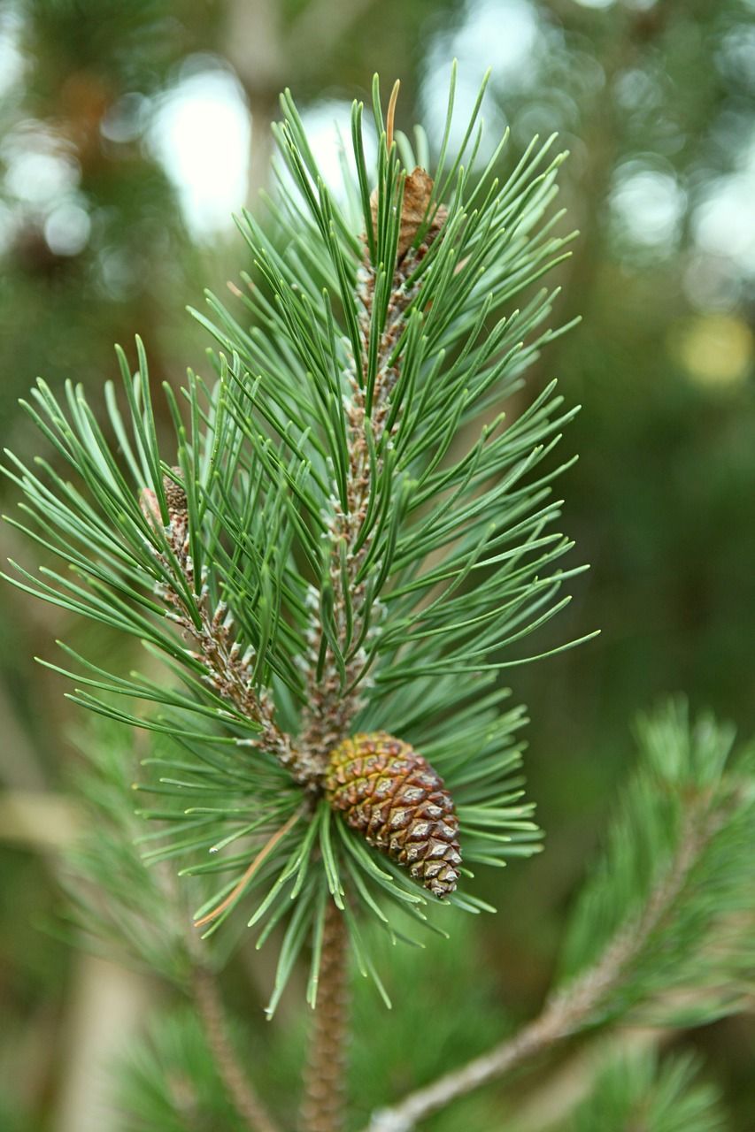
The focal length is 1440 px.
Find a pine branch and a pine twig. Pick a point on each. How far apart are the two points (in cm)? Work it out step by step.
Pine branch: pixel (362, 474), depth ≈ 34.0 cm
Pine twig: pixel (214, 631), depth ≈ 33.0 cm
Offset across the image ≈ 5.0 cm
Depth offset = 34.0 − 33.0 = 1.0 cm
Straight-line distance = √(offset across the image² + depth offset²) = √(5.0² + 1.0²) = 5.1 cm
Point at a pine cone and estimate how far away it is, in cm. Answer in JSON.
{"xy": [396, 806], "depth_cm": 33.0}
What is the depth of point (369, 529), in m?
0.329
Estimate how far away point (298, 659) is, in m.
0.358
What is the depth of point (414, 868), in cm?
32.7
